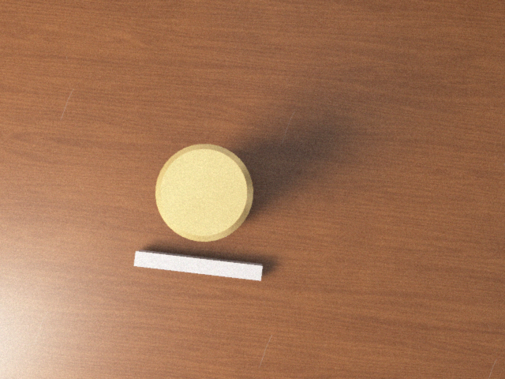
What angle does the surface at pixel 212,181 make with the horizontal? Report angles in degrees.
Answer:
0
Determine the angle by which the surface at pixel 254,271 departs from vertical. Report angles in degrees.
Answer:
90
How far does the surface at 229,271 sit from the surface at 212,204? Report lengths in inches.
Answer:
5
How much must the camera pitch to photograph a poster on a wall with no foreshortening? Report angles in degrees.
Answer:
88
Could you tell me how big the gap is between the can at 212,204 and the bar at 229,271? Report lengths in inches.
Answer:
1
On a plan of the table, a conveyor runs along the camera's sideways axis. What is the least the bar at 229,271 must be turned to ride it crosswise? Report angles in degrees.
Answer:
85
